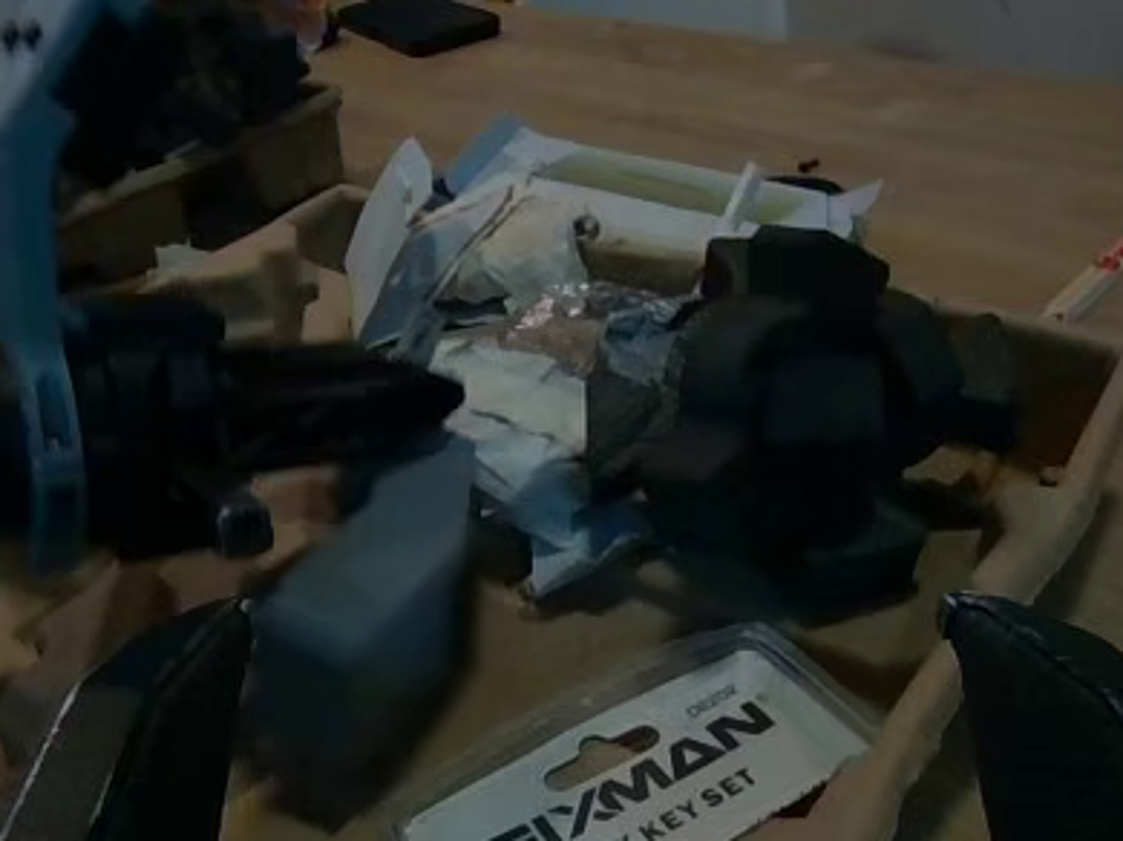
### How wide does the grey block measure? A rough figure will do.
That'd be about 5 cm.

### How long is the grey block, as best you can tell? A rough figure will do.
Looks like 10 cm.

